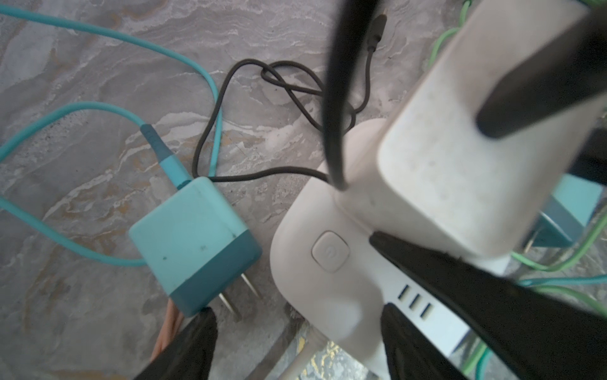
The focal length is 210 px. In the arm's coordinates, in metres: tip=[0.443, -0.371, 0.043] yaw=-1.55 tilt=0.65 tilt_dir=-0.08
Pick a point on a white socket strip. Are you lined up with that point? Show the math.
White socket strip: pixel (328, 285)
Where the gripper would land if lowered vertically: (296, 315)
Error right in the image ≈ 0.014 m
Error up in the image ≈ 0.013 m
Image right, in the arm's axes = (cos(yaw), sin(yaw)) = (cos(-1.55), sin(-1.55)) = (0.021, -1.000)
Image up, in the arm's axes = (-sin(yaw), cos(yaw)) = (1.000, 0.021)
Move = error right × image right + error up × image up = 0.014 × (0.021, -1.000) + 0.013 × (1.000, 0.021) = (0.013, -0.014) m
New position = tip + move = (0.443, -0.371) + (0.013, -0.014) = (0.456, -0.385) m
Distance to move = √(0.013² + (-0.014)²) = 0.019 m
Lined up (within 0.02 m)? 0.019 < 0.02, so yes
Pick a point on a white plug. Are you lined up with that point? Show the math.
White plug: pixel (460, 165)
Where the gripper would land if lowered vertically: (296, 315)
Error right in the image ≈ 0.036 m
Error up in the image ≈ 0.049 m
Image right, in the arm's axes = (cos(yaw), sin(yaw)) = (cos(-1.55), sin(-1.55)) = (0.021, -1.000)
Image up, in the arm's axes = (-sin(yaw), cos(yaw)) = (1.000, 0.021)
Move = error right × image right + error up × image up = 0.036 × (0.021, -1.000) + 0.049 × (1.000, 0.021) = (0.050, -0.035) m
New position = tip + move = (0.443, -0.371) + (0.050, -0.035) = (0.493, -0.406) m
Distance to move = √(0.050² + (-0.035)²) = 0.061 m
Lined up (within 0.02 m)? 0.061 ≥ 0.02, so no
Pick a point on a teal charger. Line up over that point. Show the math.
Teal charger: pixel (194, 243)
Where the gripper would land if lowered vertically: (296, 315)
Error right in the image ≈ -0.044 m
Error up in the image ≈ 0.031 m
Image right, in the arm's axes = (cos(yaw), sin(yaw)) = (cos(-1.55), sin(-1.55)) = (0.021, -1.000)
Image up, in the arm's axes = (-sin(yaw), cos(yaw)) = (1.000, 0.021)
Move = error right × image right + error up × image up = -0.044 × (0.021, -1.000) + 0.031 × (1.000, 0.021) = (0.030, 0.045) m
New position = tip + move = (0.443, -0.371) + (0.030, 0.045) = (0.473, -0.326) m
Distance to move = √(0.030² + 0.045²) = 0.054 m
Lined up already (within 0.02 m)? 0.054 ≥ 0.02, so no
